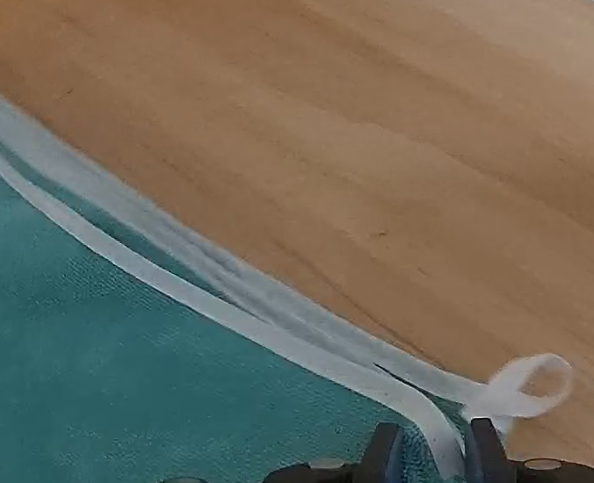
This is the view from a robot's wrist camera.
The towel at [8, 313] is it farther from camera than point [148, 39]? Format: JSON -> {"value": false}
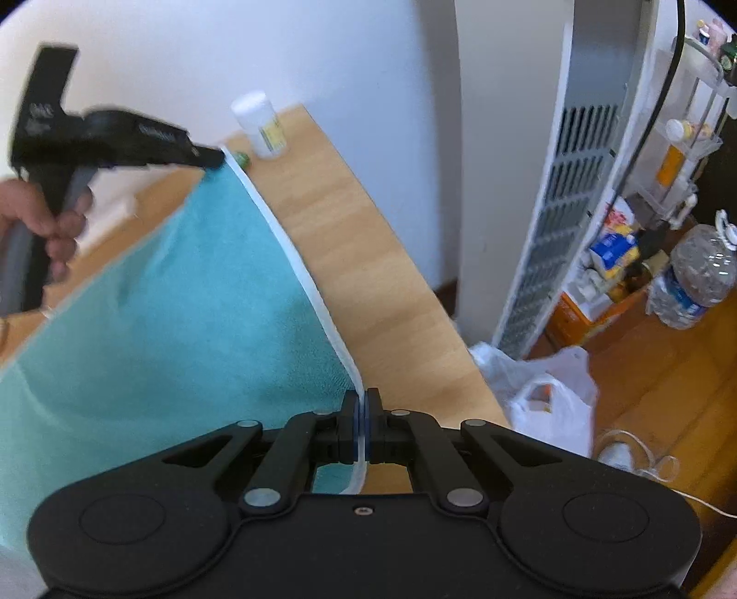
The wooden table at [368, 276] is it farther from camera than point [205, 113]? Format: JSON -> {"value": false}
